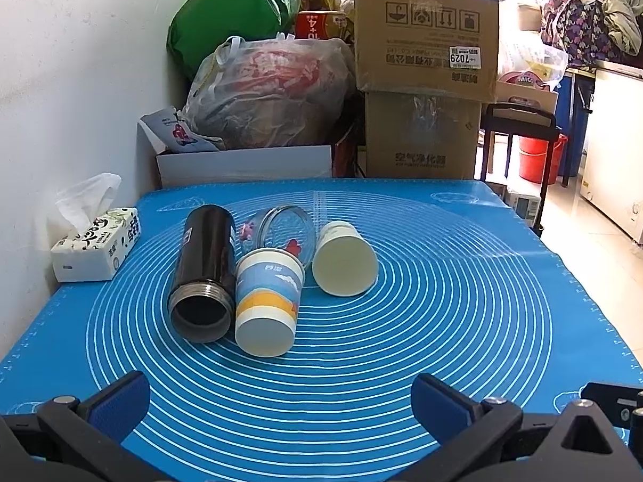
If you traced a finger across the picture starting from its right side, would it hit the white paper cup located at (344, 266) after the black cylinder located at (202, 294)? no
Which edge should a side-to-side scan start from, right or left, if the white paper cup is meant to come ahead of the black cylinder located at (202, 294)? right
